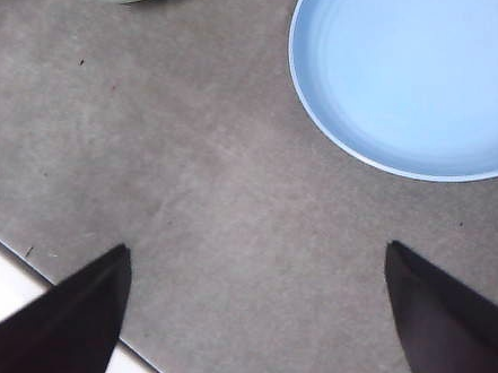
The forward distance from the fingertips along the approach axis to the blue plate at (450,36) is 9.6 inches.
With respect to the fingers, the blue plate is located on the right.
In the wrist camera image, the vertical offset of the blue plate from the gripper's pointing line is 0.4 inches up.
